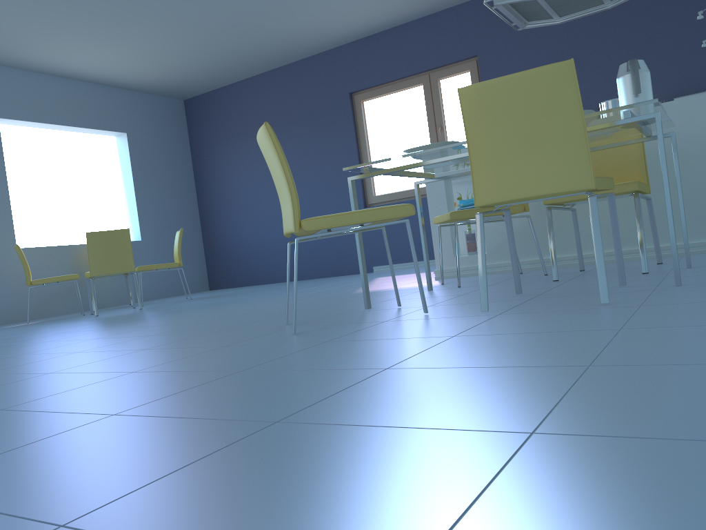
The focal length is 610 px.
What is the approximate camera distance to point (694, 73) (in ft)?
16.3

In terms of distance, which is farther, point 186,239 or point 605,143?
point 186,239

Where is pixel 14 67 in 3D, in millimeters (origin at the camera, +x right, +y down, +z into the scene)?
(-3358, -1954, 6070)

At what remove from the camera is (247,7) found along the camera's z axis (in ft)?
17.7

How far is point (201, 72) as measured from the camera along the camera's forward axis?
696cm

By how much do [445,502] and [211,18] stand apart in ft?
18.7

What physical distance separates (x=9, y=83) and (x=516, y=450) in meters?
6.73

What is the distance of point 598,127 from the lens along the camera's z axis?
2020 mm

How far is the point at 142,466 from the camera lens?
80cm

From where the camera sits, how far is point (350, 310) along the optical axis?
2.57 metres

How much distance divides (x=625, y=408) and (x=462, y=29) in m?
5.78

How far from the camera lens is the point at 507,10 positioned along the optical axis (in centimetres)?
373

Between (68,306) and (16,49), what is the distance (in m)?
2.51

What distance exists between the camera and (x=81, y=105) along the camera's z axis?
21.9 feet

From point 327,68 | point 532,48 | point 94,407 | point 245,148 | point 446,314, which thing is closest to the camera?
point 94,407

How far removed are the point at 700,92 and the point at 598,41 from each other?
37.3 inches

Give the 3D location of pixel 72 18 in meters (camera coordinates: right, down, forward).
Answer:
(-2.36, -2.07, 5.14)

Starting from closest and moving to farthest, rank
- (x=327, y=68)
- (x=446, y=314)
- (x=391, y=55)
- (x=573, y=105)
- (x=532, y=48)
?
(x=573, y=105), (x=446, y=314), (x=532, y=48), (x=391, y=55), (x=327, y=68)

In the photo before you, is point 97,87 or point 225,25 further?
point 97,87

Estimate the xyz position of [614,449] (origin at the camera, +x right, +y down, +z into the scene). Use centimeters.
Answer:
(27, 19, 64)

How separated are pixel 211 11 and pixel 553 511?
5.60 m

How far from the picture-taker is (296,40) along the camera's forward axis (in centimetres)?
633

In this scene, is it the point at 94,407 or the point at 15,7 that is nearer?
the point at 94,407
